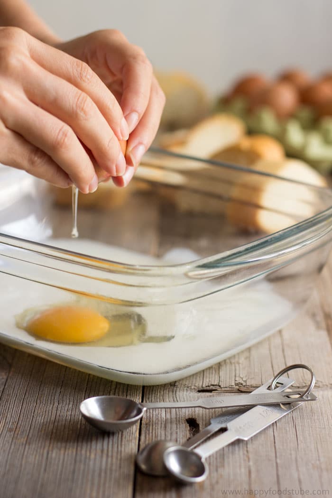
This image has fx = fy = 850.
1. gripper aperture needed for the spoon ring located at (294, 368)? (Unit: millimeters) Number only.
23
2. Which is more close to camera, the metal measuring spoon located at (135, 410) or the bread roll located at (273, 197)?
metal measuring spoon
3. Next: overall length of the bread roll located at (273, 197). (Unit: millimeters) Number only.
80
